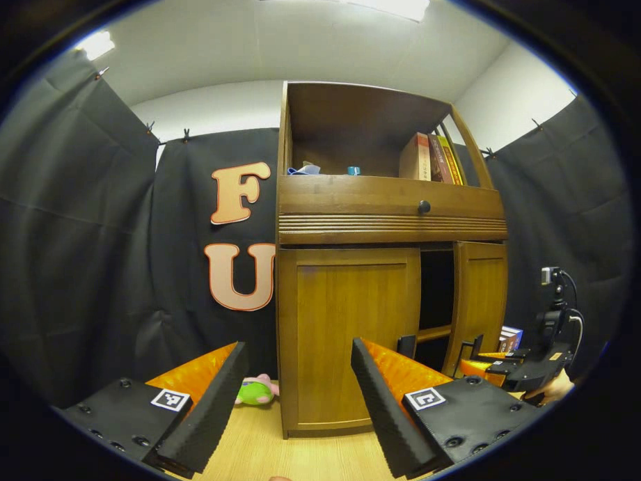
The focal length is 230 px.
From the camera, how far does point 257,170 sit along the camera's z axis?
0.948m

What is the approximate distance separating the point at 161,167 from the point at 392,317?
125.0 centimetres

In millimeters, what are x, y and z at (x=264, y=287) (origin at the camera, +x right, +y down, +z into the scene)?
(-233, 222, 889)

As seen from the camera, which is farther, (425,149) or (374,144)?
(374,144)

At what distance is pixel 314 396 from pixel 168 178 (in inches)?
46.47

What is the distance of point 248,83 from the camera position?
1.593 meters

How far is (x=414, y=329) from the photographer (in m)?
0.398

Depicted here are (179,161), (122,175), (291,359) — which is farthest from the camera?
(179,161)

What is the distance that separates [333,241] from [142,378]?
0.946 metres

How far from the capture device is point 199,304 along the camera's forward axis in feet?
2.792

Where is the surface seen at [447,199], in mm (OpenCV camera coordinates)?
(282, -102, 429)

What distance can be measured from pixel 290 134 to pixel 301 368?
810 millimetres

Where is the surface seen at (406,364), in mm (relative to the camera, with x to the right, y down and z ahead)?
(52, 80, 103)

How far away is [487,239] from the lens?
0.417 m

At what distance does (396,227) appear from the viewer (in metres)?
0.406

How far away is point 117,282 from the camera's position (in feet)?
1.795

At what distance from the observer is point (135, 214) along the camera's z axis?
2.284ft

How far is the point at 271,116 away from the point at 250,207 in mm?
851

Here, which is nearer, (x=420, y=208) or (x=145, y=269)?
(x=420, y=208)

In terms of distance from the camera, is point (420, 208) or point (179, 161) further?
point (179, 161)

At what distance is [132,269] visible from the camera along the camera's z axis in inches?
25.23

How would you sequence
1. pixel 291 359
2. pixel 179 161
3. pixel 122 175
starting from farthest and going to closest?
pixel 179 161 > pixel 122 175 > pixel 291 359

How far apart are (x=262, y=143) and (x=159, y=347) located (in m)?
1.214
